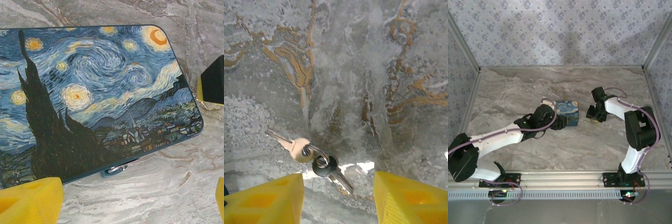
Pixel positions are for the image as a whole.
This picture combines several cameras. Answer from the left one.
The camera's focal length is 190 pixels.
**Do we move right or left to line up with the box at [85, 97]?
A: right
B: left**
B

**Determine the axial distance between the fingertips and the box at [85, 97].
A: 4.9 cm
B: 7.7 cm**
B

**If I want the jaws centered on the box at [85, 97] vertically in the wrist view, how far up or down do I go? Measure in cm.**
Up: 1.9 cm.

